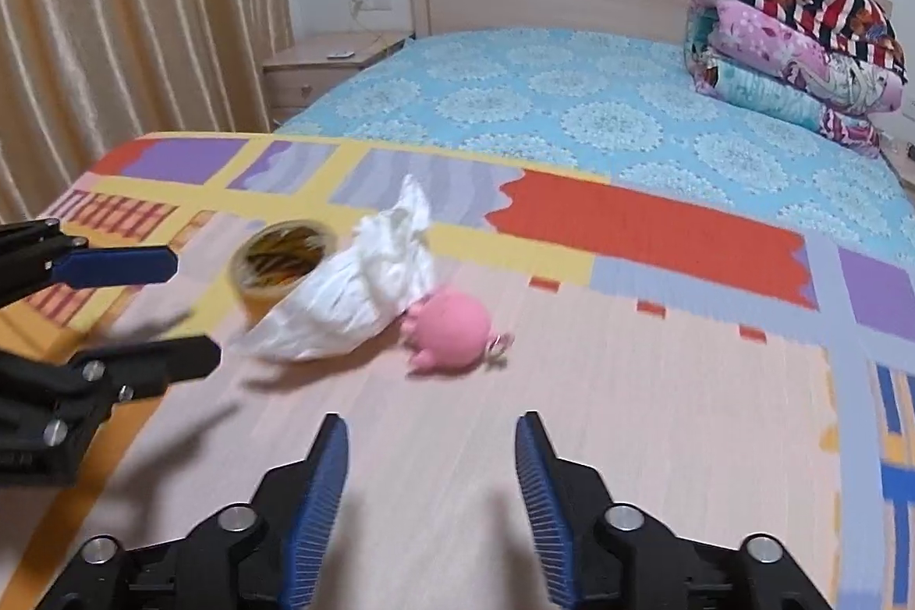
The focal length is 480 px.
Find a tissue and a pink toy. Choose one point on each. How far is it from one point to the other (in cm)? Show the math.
Tissue: at (362, 289), depth ≈ 17.7 cm
Pink toy: at (448, 331), depth ≈ 17.9 cm
Gap across the image ≈ 3.6 cm
Depth gap = 17.9 - 17.7 = 0.2 cm
Straight-line distance = sqrt(gap across the image^2 + depth gap^2) = sqrt(3.6^2 + 0.2^2) = 3.6 cm
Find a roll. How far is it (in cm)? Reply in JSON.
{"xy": [280, 266], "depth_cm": 19.2}
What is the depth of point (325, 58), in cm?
156.3
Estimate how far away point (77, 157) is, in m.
1.068
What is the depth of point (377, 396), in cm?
18.3
